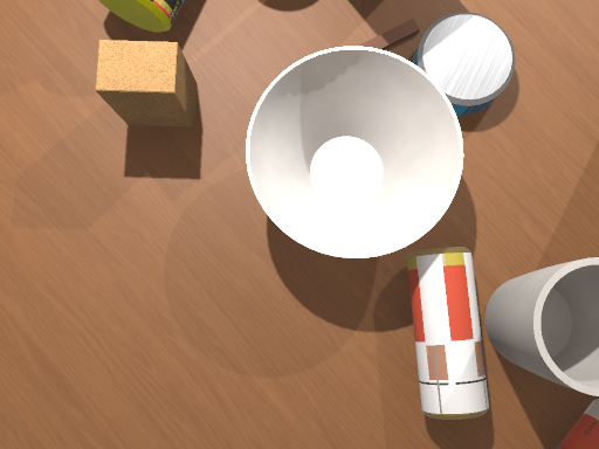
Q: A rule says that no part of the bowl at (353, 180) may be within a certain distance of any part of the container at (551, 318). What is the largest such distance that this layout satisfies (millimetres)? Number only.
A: 78
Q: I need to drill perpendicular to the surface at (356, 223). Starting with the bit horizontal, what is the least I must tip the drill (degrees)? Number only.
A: 33
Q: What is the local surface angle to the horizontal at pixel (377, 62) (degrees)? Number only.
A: 64
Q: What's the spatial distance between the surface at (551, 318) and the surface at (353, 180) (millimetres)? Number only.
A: 208
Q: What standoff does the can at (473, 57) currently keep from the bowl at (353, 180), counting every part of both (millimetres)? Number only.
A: 36
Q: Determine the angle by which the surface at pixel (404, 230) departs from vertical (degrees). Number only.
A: 28
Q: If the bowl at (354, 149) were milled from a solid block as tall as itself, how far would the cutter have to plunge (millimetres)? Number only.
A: 79
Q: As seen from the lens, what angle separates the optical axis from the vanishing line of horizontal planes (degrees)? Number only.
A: 83
